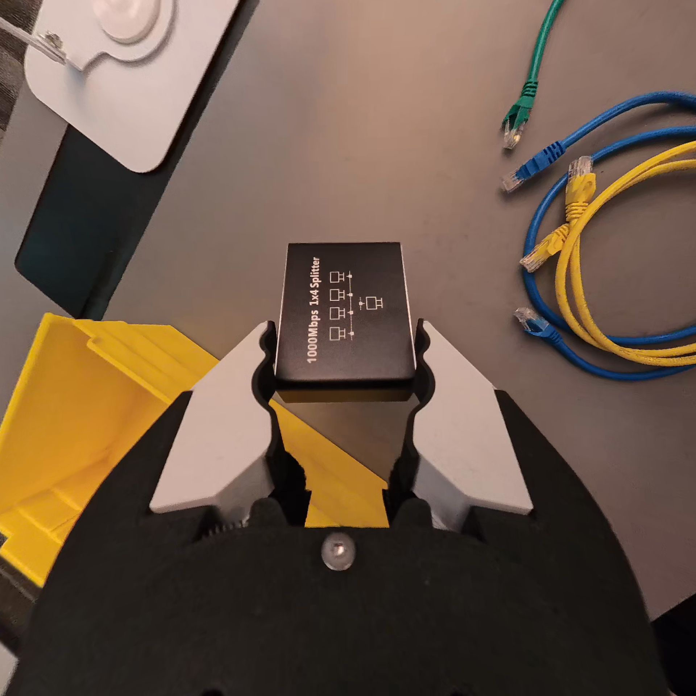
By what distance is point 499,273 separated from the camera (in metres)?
0.233

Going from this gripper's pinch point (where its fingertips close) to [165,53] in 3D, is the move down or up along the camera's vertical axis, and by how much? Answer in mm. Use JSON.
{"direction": "up", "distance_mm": 237}

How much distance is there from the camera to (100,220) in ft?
0.951

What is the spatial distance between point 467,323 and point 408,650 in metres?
0.231

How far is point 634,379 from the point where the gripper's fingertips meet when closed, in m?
0.231

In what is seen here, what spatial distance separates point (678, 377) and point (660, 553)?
0.149 m

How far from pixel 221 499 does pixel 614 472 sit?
31.0cm

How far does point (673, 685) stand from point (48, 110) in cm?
93.6

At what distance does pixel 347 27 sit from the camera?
0.738 ft

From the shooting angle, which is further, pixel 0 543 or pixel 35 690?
pixel 0 543

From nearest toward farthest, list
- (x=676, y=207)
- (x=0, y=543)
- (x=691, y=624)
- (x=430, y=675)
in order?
(x=430, y=675)
(x=676, y=207)
(x=691, y=624)
(x=0, y=543)

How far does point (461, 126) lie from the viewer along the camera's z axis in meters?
0.222

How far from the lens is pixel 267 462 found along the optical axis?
0.071 m

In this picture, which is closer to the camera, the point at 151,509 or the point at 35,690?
the point at 35,690

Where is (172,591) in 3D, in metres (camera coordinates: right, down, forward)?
(-0.027, 0.038, 0.046)

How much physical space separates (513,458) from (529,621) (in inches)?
1.30

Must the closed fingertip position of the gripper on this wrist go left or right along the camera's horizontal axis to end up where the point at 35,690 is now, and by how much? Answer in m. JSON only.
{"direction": "left", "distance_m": 0.042}

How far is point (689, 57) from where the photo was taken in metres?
0.191

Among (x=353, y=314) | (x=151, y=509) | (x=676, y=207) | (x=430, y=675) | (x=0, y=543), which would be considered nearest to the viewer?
(x=430, y=675)

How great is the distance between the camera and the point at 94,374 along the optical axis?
0.248m

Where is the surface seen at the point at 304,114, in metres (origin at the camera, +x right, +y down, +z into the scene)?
(-0.036, -0.192, 0.241)

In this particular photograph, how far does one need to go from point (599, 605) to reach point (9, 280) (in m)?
0.509

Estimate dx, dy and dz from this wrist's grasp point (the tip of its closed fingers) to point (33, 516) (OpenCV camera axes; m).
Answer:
(-0.282, 0.166, 0.109)

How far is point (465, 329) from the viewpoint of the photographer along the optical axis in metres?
0.244

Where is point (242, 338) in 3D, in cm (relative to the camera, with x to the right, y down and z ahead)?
(-10.2, -1.0, 28.2)

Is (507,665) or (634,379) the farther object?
(634,379)

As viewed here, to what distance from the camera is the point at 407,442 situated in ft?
0.244
